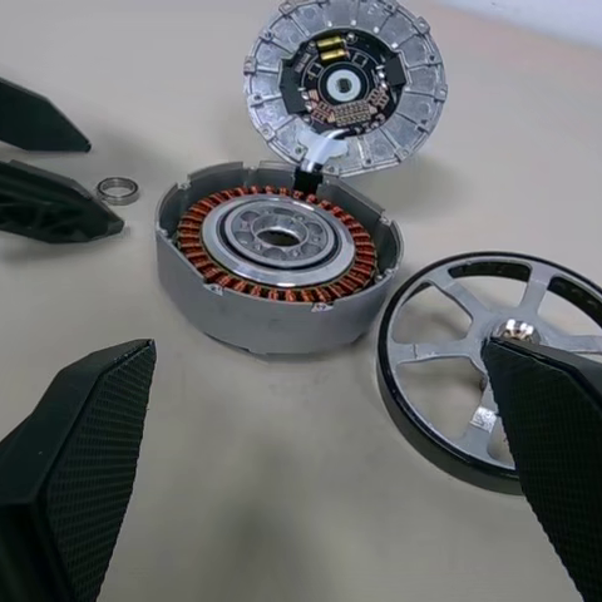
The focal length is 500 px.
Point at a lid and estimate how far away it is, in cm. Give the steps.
Pixel: (345, 84)
Opposite edges: (245, 87), (447, 87)
Size in the image = 447 - 245 = 202 px
Physical size ≈ 9.0 cm
Distance = focal length × physical size / size in the image = 500 × 9.0 / 202 = 22.3 cm
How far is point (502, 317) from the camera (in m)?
0.16
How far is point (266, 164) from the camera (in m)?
0.22
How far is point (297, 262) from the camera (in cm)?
17.9
